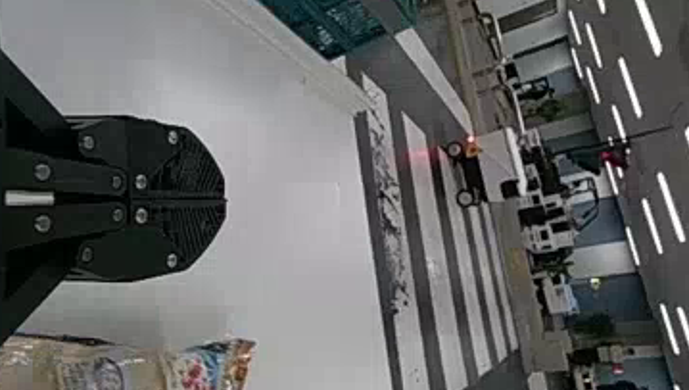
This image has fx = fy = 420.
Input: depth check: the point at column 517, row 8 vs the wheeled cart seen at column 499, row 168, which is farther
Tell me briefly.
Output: The point at column 517, row 8 is more distant.
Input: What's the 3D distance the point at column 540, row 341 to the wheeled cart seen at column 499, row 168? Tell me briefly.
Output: Roughly 3.36 m in a straight line.
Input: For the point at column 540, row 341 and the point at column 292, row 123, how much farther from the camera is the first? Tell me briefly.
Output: Roughly 5.63 m farther from the camera.
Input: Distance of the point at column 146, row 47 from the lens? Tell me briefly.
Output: Approximately 0.35 m.
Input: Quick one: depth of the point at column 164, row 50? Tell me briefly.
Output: About 0.37 m.
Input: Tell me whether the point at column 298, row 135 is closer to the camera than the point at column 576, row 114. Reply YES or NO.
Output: YES.
